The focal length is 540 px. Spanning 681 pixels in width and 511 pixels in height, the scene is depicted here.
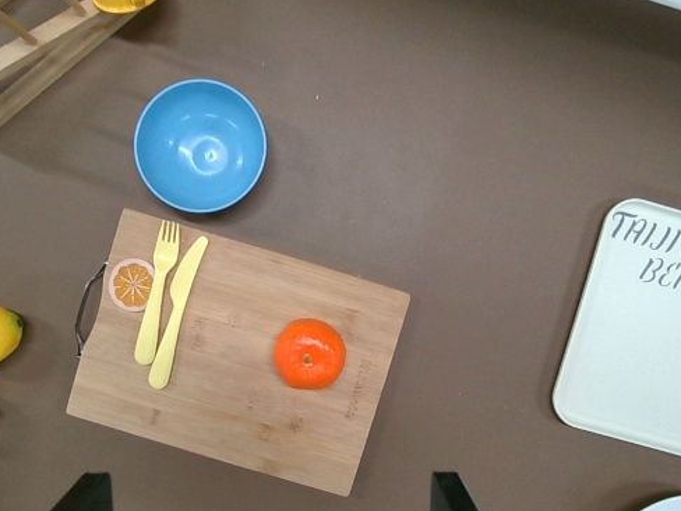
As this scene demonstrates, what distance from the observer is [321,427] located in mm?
589

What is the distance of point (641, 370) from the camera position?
0.63 meters

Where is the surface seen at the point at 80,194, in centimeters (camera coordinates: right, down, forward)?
(-29.0, -6.8, 58.7)

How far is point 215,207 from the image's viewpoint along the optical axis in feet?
1.82

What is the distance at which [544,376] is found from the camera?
2.041ft

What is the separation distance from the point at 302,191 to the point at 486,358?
28.0 centimetres

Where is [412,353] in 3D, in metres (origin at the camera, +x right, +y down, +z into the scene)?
(0.080, 0.111, 0.611)

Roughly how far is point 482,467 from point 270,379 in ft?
0.86

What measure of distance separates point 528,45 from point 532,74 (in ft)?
0.11

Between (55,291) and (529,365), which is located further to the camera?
(529,365)

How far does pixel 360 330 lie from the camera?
59.3 cm

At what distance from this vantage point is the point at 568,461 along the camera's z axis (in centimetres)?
62.2

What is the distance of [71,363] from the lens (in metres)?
0.58

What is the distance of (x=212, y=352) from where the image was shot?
1.908 ft

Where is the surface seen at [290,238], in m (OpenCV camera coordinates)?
(-0.056, -0.019, 0.604)

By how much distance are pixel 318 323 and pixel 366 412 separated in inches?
4.74

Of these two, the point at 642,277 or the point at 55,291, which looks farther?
the point at 642,277

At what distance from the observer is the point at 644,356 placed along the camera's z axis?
0.63 m

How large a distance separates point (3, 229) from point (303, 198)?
337mm

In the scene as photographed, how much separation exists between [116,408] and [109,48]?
0.40 meters
